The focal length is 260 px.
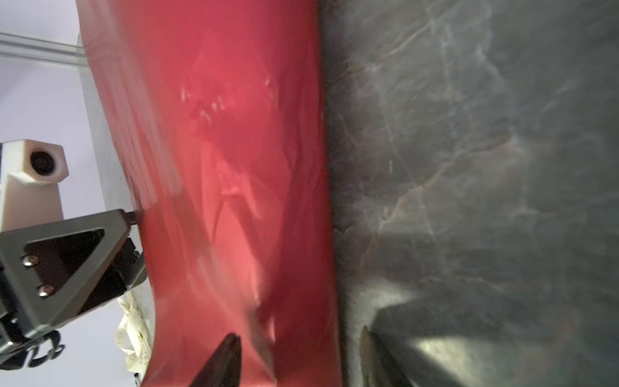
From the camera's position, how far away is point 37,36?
503 mm

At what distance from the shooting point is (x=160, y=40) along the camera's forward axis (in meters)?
0.077

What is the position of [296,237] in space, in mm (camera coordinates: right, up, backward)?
(-4, -13, -78)

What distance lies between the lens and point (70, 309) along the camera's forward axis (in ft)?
0.533

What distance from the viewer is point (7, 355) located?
0.188m

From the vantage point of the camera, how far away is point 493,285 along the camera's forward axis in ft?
0.229

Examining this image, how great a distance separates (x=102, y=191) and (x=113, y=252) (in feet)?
1.836

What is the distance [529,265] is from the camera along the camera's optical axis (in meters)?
0.064

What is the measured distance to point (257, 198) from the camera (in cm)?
7.3

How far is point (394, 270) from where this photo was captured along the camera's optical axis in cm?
8.9

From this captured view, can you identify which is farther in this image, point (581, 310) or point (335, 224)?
point (335, 224)

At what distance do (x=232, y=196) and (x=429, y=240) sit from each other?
0.060 meters

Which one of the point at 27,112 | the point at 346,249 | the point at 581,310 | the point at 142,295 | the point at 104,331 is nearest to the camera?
the point at 581,310

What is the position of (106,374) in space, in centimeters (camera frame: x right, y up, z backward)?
(-49.5, -41.4, -60.1)

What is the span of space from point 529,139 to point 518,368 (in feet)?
0.180

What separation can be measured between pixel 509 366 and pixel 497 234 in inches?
1.32

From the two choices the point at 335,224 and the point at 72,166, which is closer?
the point at 335,224

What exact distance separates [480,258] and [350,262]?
0.044m

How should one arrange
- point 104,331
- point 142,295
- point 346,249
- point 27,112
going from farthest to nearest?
point 104,331 > point 27,112 > point 142,295 > point 346,249

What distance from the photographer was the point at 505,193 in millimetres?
66

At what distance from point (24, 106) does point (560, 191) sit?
2.646ft

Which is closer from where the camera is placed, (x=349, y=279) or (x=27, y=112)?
(x=349, y=279)

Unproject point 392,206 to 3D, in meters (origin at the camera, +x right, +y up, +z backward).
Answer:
(0.027, -0.004, -0.086)
